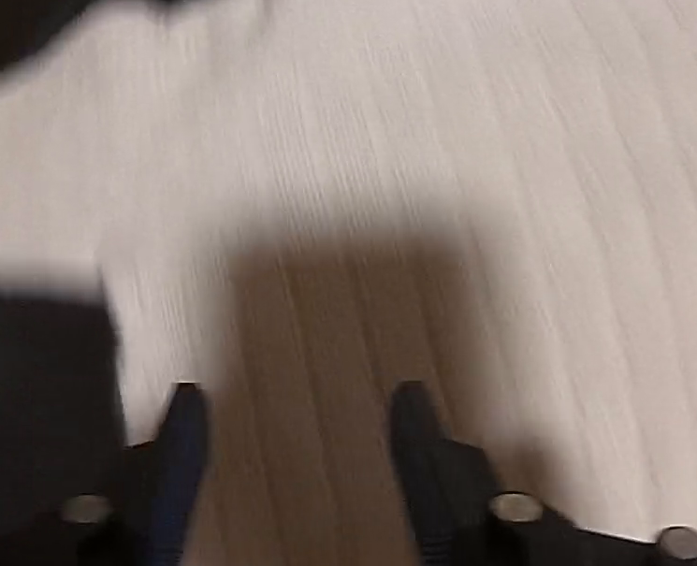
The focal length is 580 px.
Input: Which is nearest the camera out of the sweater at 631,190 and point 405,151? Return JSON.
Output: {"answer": "sweater at 631,190"}
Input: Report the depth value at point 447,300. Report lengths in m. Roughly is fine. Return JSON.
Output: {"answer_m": 0.17}
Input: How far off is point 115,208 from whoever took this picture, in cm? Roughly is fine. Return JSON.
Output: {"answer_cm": 21}
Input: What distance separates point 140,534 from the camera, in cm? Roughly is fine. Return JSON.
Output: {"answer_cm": 7}
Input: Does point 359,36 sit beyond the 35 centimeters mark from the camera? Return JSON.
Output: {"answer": false}
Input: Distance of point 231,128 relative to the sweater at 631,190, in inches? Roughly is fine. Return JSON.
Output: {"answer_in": 6}
